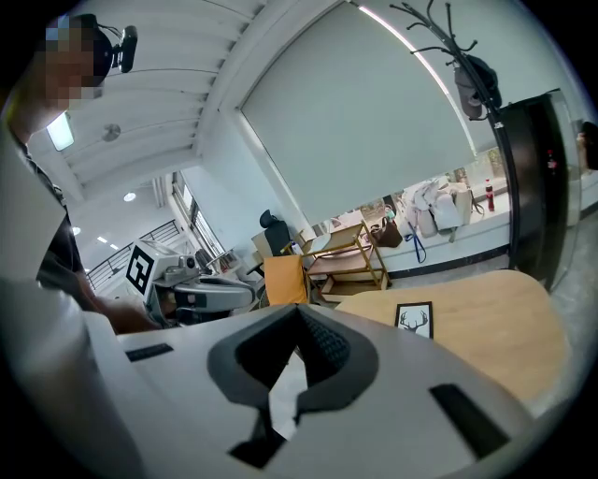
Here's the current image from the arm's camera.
What's the z-distance of the surface at column 169, row 226 from the camera (metres)?
Answer: 4.56
What's the z-distance of the surface at column 319, row 247 from the camera (metres)?
Answer: 1.15
What's the z-distance of the surface at column 317, row 231 from the camera (metres)?
Answer: 1.78
What's the z-distance of the surface at column 395, row 316 from the camera (metres)?
Answer: 0.49
What's the z-distance of the surface at column 223, row 224 from the camera (metres)?
Answer: 2.49
What's the z-distance of the surface at column 252, row 294 from the camera (metres)?
Answer: 0.18
How far is the surface at column 169, row 226 from the surface at column 252, row 294 (metres)?
Answer: 6.86
Distance of the surface at column 248, row 130 from the lens (metres)?
Answer: 1.43
